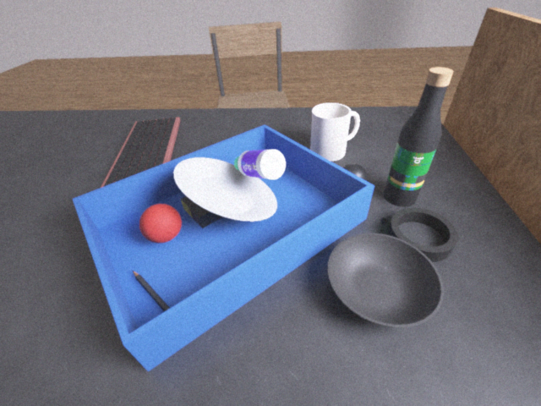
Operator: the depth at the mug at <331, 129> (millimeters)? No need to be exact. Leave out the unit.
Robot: 600
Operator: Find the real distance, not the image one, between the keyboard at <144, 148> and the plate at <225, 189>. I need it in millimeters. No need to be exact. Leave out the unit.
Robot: 327
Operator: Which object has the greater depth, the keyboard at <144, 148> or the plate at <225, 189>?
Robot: keyboard
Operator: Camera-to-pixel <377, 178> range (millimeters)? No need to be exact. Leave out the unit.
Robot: 595
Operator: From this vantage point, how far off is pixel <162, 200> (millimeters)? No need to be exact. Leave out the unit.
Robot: 568
